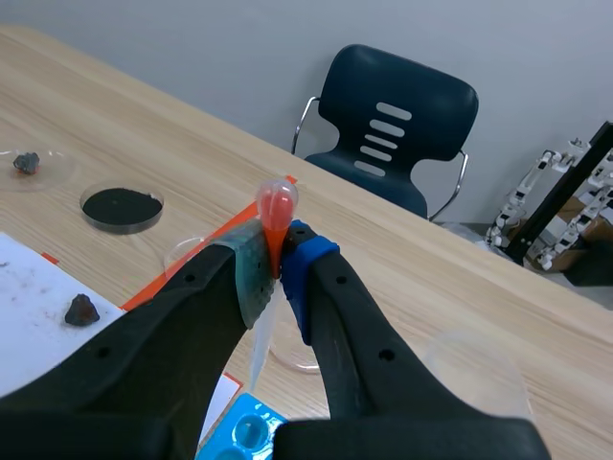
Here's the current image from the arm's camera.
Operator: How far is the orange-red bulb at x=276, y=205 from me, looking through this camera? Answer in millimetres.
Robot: 105 mm
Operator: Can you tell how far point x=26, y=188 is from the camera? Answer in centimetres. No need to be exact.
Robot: 42 cm
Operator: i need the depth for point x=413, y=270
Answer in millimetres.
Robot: 491 mm
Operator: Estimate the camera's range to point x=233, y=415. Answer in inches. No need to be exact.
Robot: 9 in
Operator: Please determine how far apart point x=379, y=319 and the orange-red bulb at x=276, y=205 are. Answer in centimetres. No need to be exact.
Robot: 5 cm
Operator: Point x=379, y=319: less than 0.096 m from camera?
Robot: yes
